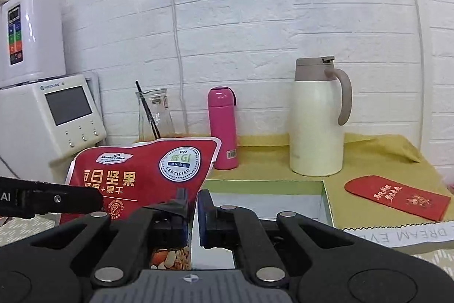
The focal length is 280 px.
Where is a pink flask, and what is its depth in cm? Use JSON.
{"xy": [220, 99], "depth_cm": 64.5}
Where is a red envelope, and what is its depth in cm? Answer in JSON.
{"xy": [394, 197], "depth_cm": 39.5}
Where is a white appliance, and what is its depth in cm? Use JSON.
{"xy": [320, 89], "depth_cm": 53.1}
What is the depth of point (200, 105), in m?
0.758
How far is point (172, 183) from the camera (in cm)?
16.0
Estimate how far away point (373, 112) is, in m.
0.594
